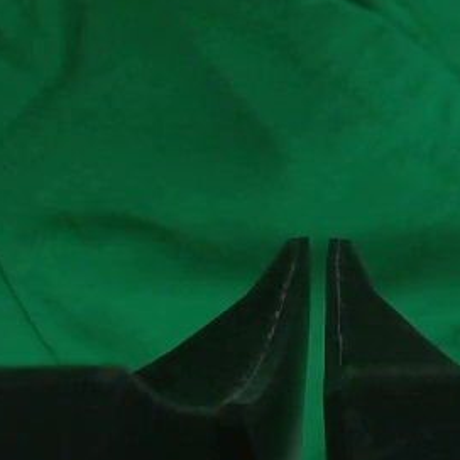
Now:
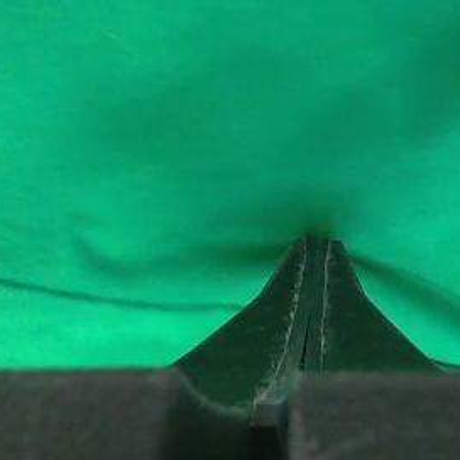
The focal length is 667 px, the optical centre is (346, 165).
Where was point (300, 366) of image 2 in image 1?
on the gripper
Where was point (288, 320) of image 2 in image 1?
on the gripper
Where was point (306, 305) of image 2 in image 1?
on the gripper
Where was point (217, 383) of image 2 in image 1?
on the gripper
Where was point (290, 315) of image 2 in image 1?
on the gripper
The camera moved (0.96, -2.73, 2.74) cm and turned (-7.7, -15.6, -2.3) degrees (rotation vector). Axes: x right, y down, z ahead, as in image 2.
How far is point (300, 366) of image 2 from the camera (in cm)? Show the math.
Match in image 1: it moves with the camera, so can't triangulate
Depth by eye ≈ 8.1 cm
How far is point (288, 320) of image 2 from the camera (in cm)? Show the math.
Match in image 1: it moves with the camera, so can't triangulate
Depth by eye ≈ 9.7 cm
